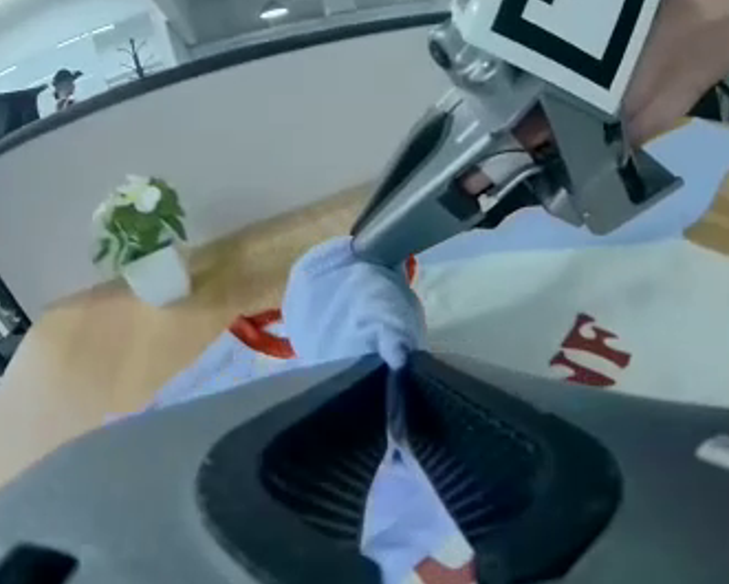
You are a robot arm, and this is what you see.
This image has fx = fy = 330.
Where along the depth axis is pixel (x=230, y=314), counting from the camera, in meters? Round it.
approximately 0.34 m
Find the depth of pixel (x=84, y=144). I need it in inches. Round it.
approximately 13 in
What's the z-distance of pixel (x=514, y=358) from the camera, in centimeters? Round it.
approximately 21 cm
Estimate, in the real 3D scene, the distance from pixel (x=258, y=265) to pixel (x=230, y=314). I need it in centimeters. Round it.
approximately 8 cm
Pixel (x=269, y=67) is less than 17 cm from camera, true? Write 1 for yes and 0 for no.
0
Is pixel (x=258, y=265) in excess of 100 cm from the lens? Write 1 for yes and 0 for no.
0
